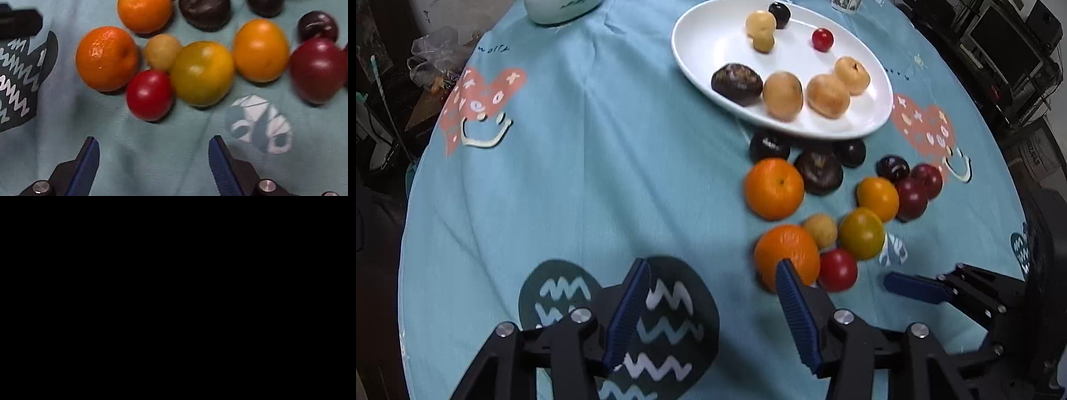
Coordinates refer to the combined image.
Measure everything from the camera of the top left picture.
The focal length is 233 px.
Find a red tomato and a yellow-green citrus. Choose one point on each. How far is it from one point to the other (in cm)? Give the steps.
Red tomato: at (150, 94), depth: about 14.1 cm
Yellow-green citrus: at (202, 73), depth: about 12.8 cm
Offset across the image: about 3.2 cm
Depth offset = 14.1 - 12.8 = 1.3 cm
Total distance = sqrt(offset across the image^2 + depth offset^2) = sqrt(3.2^2 + 1.3^2) = 3.5 cm
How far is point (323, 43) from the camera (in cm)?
10.9
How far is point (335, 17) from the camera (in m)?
0.142
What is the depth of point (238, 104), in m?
0.145
